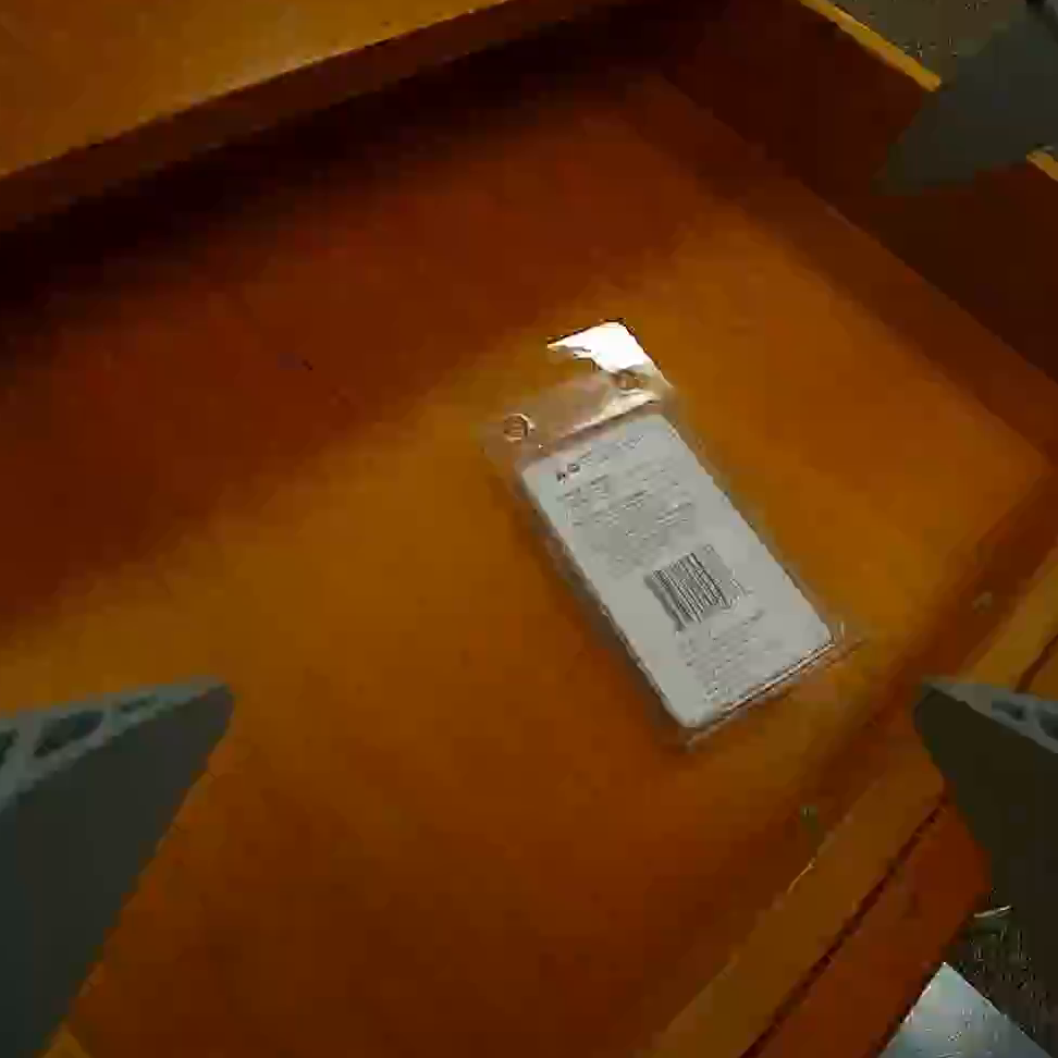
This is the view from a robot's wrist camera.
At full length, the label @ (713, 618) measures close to 0.098 m.
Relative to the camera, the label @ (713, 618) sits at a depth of 0.316 m.
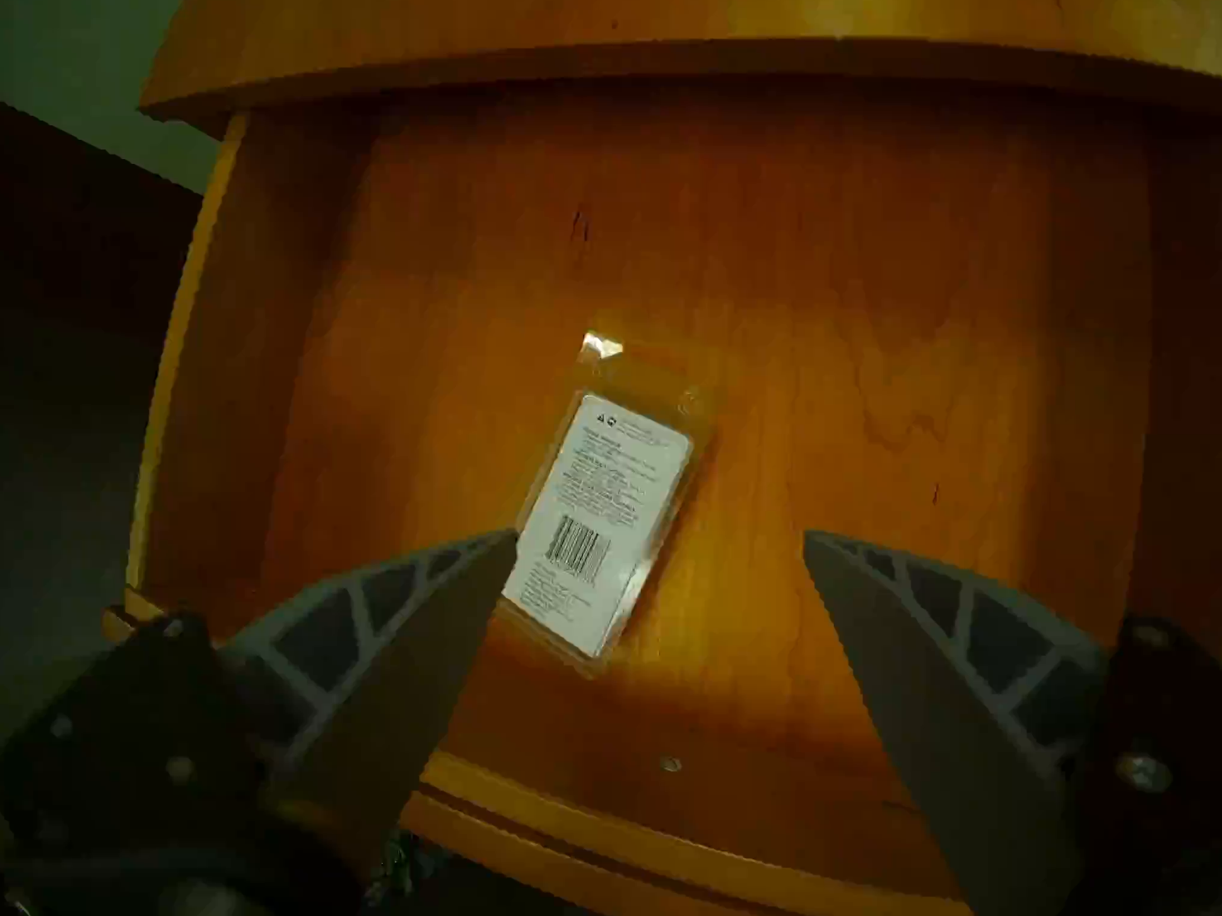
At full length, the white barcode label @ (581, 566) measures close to 0.098 m.
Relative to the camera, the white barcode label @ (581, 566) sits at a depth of 0.242 m.
